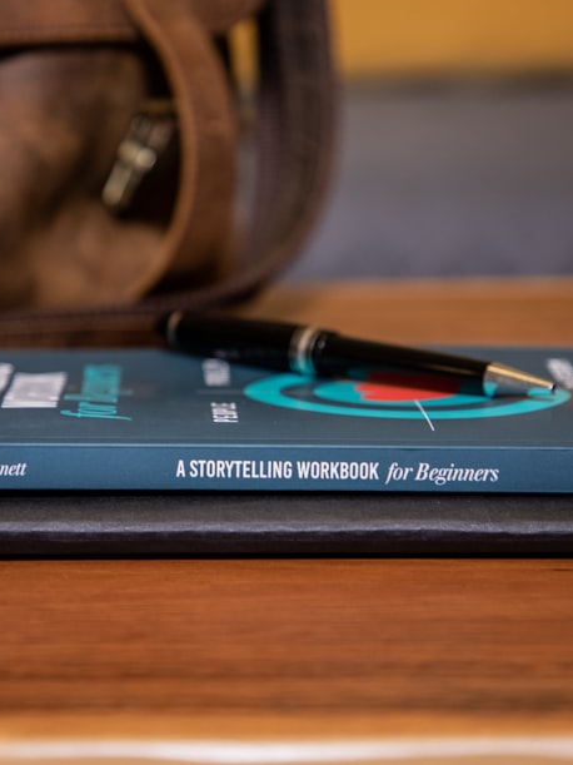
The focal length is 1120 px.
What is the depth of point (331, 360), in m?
0.399
